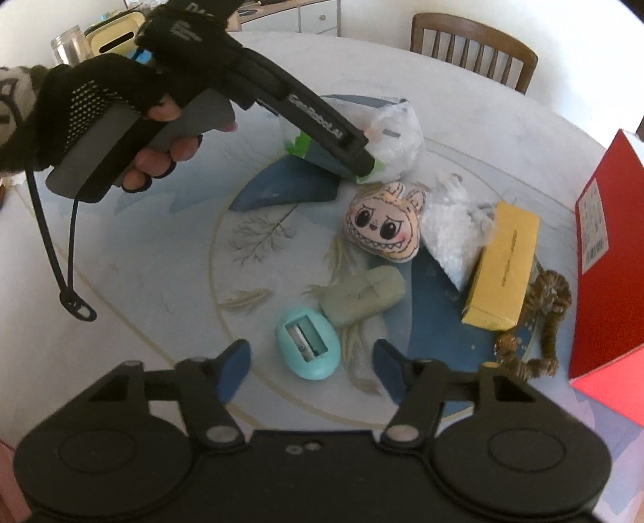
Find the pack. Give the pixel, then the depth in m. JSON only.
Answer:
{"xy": [394, 135], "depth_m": 0.211}

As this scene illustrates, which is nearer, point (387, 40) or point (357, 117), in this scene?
point (357, 117)

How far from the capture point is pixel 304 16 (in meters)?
0.773

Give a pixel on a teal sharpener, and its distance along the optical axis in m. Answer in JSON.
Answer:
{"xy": [308, 348], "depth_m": 0.150}

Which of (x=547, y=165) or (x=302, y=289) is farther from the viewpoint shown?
(x=547, y=165)

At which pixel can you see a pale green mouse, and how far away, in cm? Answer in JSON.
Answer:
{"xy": [363, 296], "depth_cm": 16.7}

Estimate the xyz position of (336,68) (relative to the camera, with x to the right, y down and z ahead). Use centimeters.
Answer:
(2.3, -28.5, 38.6)

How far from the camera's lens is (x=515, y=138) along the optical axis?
29.8 cm

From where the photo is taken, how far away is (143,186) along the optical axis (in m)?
0.170

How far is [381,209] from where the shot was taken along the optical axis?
0.187 meters

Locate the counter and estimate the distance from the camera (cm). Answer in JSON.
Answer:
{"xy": [156, 258], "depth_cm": 20.3}

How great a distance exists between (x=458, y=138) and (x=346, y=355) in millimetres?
258

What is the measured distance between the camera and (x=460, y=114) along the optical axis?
12.51 inches

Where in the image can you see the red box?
[607,258]

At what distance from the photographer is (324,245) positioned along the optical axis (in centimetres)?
20.6

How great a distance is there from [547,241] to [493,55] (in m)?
0.982

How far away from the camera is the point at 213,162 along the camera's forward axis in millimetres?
261

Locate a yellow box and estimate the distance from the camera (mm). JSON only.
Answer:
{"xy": [503, 266], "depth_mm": 150}

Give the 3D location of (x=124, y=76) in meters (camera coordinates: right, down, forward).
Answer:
(-0.090, -0.087, 0.099)

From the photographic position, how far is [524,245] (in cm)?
14.9

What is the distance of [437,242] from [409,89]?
0.280 m

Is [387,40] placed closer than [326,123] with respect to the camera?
No

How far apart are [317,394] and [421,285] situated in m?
0.093
